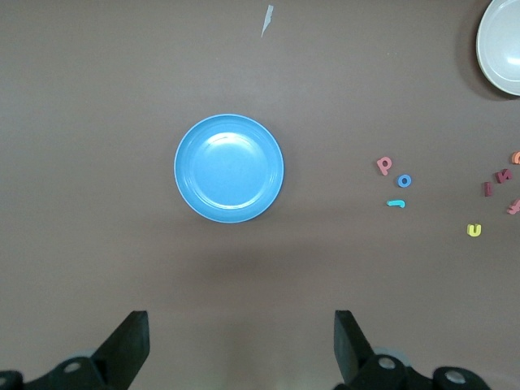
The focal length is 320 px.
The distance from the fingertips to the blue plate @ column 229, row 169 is 44.3 cm.
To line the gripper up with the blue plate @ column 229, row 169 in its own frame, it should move 5.2 cm to the left and 7.9 cm up.
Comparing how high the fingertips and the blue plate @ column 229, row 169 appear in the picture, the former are lower.
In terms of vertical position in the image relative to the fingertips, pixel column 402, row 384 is further down.
